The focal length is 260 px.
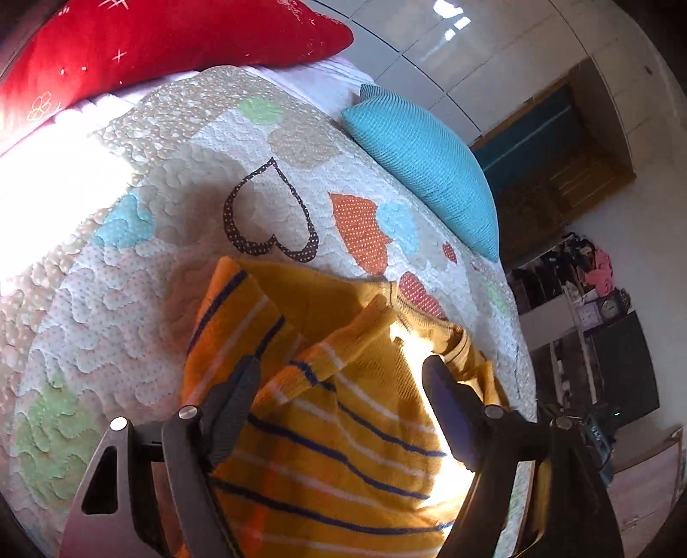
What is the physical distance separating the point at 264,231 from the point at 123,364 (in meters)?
0.165

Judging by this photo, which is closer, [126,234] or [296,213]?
[126,234]

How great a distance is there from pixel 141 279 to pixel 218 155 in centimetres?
15.6

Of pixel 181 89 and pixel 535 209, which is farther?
pixel 535 209

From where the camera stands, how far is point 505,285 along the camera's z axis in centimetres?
62.6

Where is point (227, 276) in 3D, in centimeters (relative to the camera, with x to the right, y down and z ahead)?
(-7.0, -0.7, 15.4)

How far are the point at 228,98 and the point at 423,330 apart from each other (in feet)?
1.268

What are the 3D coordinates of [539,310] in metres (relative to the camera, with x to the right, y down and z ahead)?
(1.400, 0.166, 1.475)

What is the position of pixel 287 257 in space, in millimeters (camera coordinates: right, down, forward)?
(-49, -28, 238)

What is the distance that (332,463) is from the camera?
13.8cm

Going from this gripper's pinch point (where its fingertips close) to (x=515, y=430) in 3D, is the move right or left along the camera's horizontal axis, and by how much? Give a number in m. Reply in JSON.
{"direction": "right", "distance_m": 0.057}

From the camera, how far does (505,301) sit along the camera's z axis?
1.794ft

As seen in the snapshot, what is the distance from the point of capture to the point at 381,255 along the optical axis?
32.2 cm

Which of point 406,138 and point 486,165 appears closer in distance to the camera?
point 406,138

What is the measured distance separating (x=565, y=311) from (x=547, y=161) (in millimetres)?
2109

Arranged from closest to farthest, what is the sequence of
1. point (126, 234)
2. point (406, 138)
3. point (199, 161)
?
point (126, 234), point (199, 161), point (406, 138)

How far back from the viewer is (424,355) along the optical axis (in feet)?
0.884

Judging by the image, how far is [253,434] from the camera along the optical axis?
0.420 feet

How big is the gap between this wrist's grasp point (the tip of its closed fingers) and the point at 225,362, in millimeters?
66

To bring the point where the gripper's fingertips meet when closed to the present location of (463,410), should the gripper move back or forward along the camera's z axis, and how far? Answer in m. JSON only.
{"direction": "back", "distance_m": 0.054}

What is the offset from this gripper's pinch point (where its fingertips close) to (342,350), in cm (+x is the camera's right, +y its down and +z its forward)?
(0.1, 0.4, 3.1)

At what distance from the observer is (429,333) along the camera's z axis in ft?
0.966

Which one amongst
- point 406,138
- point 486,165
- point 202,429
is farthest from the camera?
point 486,165

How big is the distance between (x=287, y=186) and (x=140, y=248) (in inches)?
6.84

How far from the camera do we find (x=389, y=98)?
0.396m

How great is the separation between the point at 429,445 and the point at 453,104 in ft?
6.665

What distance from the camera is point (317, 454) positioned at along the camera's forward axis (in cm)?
13.6
